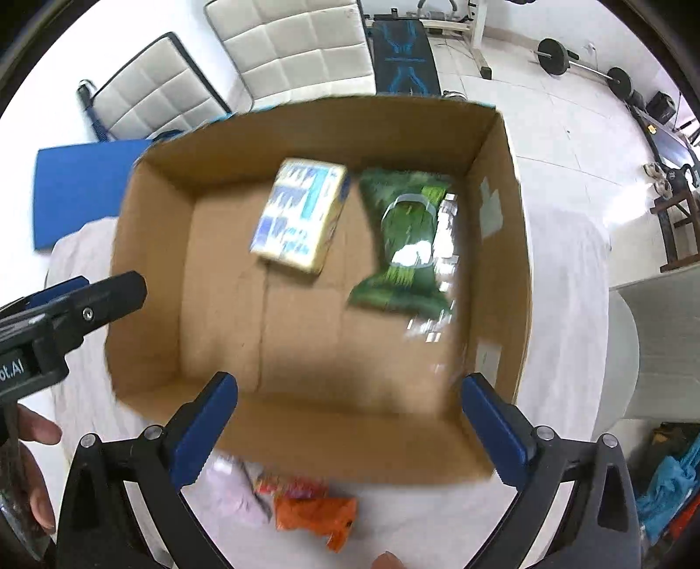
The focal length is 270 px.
(1) i need the depth for pixel (385, 346)
Give it in centimetres.
Solution: approximately 24.3 cm
(2) Depth order question: does pixel (483, 407) come after pixel (361, 383) going away from the camera? True or false?
Solution: false
(3) Tell me the distance from the camera to pixel (248, 485). Give it in centimetres.
Solution: approximately 25.6 cm
(4) camera to pixel (152, 194) distance pls
Give it in centimetres.
Solution: approximately 22.0 cm
(5) Tell me the distance from the viewpoint to pixel (322, 133). Give it in centimetres.
Solution: approximately 19.2 cm
